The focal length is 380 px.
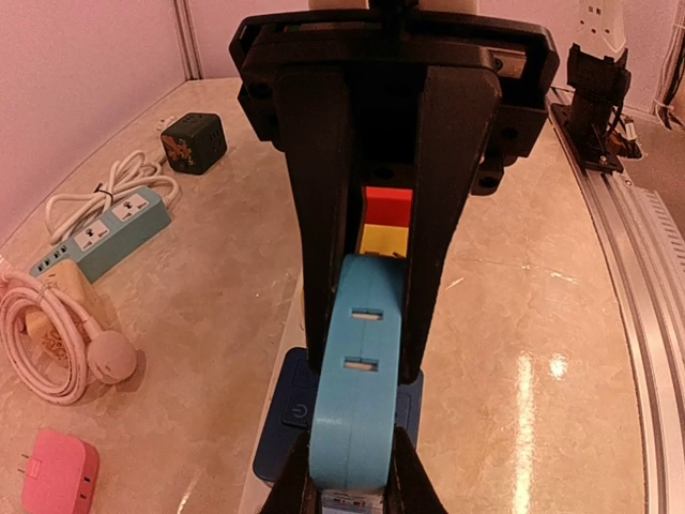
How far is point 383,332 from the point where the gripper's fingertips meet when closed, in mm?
38

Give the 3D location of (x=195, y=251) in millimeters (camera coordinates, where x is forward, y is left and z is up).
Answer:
(335, 138, 6)

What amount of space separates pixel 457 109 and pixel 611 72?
0.47 m

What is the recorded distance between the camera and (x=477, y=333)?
26.1 cm

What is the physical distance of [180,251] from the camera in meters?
0.34

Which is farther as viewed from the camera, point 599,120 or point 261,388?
point 599,120

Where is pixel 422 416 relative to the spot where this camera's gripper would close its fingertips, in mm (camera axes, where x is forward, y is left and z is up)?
(127, -48, -49)

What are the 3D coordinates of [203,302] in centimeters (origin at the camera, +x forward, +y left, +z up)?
(29.2, 11.3, -3.6)

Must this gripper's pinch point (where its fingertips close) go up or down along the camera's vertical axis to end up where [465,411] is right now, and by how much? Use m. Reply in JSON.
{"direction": "down", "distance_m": 0.048}

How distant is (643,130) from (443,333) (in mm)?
598

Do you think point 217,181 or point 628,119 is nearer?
point 217,181

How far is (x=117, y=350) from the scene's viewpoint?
0.23 meters

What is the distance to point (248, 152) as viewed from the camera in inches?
17.96

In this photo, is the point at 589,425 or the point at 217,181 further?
the point at 217,181

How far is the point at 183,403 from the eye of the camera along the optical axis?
23.1 centimetres

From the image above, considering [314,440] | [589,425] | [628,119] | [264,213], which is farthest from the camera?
[628,119]

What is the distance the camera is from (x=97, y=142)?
1.789 feet

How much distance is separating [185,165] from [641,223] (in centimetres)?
53.7

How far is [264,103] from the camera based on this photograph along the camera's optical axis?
110 millimetres

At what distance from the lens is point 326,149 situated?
0.289 ft

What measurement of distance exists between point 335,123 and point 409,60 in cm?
2.5

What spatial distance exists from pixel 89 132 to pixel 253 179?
373mm

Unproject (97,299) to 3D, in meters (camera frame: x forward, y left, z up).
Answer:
(0.281, 0.214, -0.036)

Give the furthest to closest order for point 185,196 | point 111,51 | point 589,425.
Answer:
1. point 111,51
2. point 185,196
3. point 589,425

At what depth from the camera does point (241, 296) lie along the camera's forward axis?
295 mm

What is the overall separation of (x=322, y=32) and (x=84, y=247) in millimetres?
324

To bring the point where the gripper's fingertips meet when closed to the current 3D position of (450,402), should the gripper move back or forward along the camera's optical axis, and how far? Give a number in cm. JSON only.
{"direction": "forward", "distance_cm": 13.2}
